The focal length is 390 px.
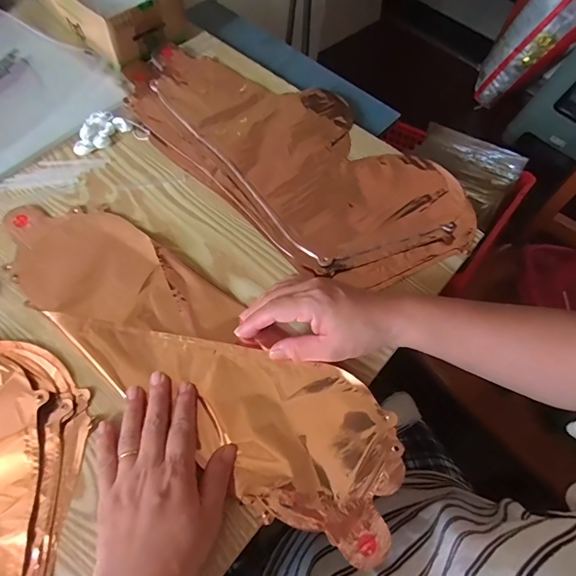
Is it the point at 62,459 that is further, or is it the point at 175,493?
the point at 62,459

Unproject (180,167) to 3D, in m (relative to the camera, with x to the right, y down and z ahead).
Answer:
(-0.131, -0.147, 0.480)

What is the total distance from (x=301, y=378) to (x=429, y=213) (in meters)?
0.249

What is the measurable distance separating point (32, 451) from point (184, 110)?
1.380 feet

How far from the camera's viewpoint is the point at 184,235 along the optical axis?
434 millimetres

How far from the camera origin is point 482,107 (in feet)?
5.976

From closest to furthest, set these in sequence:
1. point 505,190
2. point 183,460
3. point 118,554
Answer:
point 118,554 → point 183,460 → point 505,190

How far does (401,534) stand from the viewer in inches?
13.66

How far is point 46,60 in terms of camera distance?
54.4 cm

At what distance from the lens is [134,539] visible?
258 millimetres

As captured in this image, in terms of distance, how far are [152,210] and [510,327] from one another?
1.251ft

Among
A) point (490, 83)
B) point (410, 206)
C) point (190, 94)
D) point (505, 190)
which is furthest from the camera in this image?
point (490, 83)

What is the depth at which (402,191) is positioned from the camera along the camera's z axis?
1.572 feet

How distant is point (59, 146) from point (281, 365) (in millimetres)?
389

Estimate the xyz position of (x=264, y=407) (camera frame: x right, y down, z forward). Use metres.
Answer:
(-0.021, 0.106, 0.348)

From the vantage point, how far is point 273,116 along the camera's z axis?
517mm

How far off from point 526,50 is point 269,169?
1.830m

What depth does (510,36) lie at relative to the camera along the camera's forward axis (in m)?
1.783

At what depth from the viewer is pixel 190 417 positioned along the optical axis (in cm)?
32.5

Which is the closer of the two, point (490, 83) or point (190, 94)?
point (190, 94)

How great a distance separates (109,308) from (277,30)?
121.5cm

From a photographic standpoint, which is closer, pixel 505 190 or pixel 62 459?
pixel 62 459

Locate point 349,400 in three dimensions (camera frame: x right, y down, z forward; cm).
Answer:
(5.4, 9.9, 34.7)
